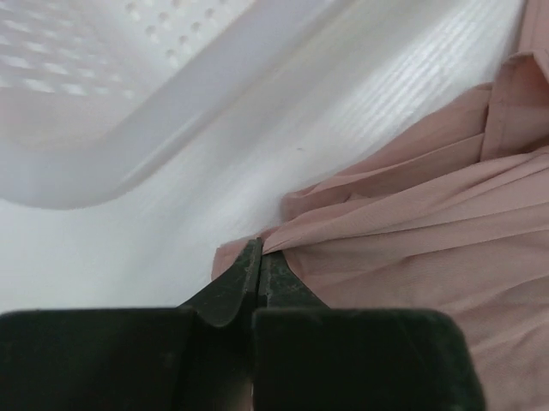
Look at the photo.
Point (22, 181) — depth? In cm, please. 7.1 centimetres
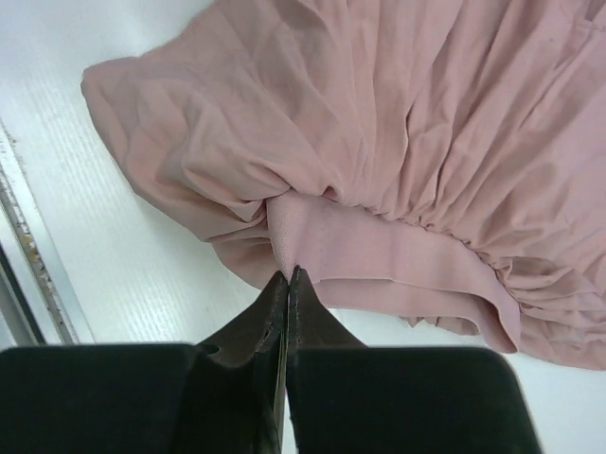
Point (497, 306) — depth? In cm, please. 26.3 centimetres
